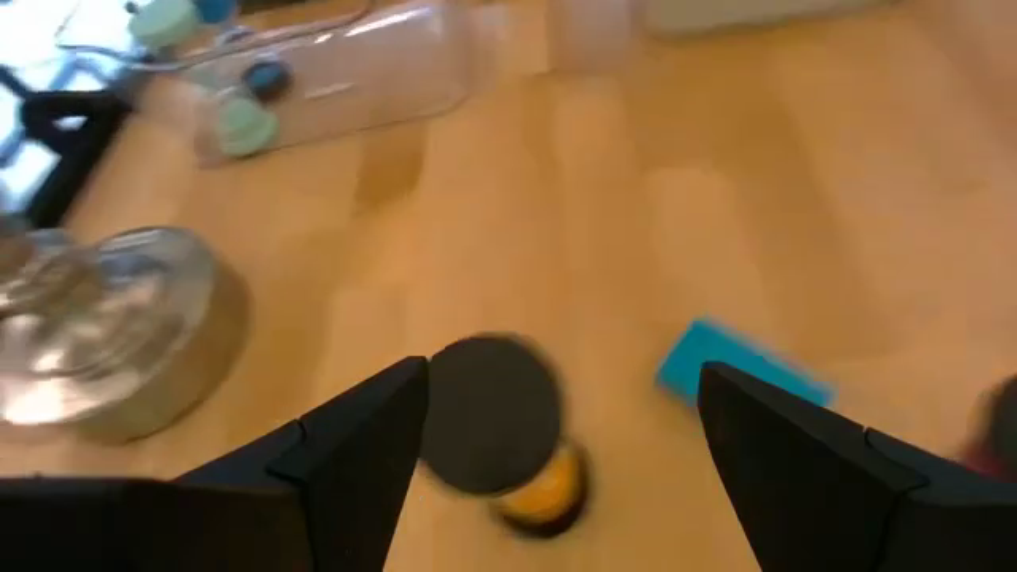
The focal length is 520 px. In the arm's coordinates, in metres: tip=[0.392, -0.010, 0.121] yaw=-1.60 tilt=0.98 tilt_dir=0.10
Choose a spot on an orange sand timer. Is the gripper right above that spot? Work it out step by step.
Orange sand timer: at (496, 429)
Where the gripper would land: (599, 514)
Gap right in the image: about -0.021 m
Gap up in the image: about 0.001 m
Image right, in the arm's axes = (cos(yaw), sin(yaw)) = (cos(-1.60), sin(-1.60)) = (-0.029, -1.000)
Image up, in the arm's axes = (-sin(yaw), cos(yaw)) = (1.000, -0.029)
Move = gap right * image right + gap up * image up = -0.021 * (-0.029, -1.000) + 0.001 * (1.000, -0.029) = (0.002, 0.021) m
Target = tip + move = (0.392, -0.010) + (0.002, 0.021) = (0.394, 0.011) m
Distance to move = sqrt(0.002^2 + 0.021^2) = 0.021 m
Lined up (within 0.02 m)? 0.021 >= 0.02, so no
